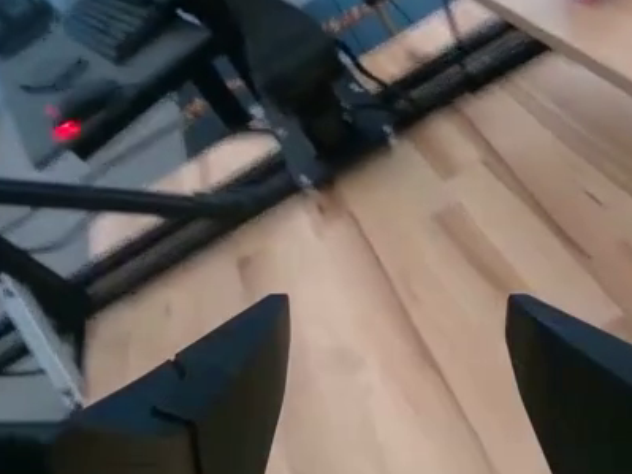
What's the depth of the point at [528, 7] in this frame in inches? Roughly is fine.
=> around 15 inches
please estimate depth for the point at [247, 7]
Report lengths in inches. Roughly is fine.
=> around 19 inches
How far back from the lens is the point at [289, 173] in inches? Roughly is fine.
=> around 23 inches
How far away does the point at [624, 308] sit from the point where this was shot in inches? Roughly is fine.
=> around 14 inches
